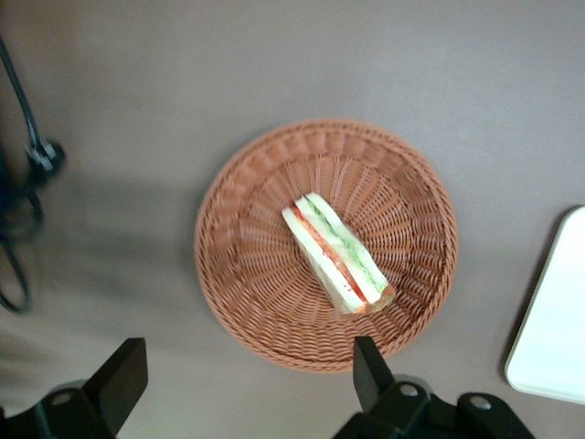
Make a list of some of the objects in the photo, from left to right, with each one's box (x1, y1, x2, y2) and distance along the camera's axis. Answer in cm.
wicker basket: [195, 120, 457, 372], 44.7 cm
sandwich: [282, 193, 395, 313], 33.5 cm
white tray: [505, 207, 585, 404], 48.7 cm

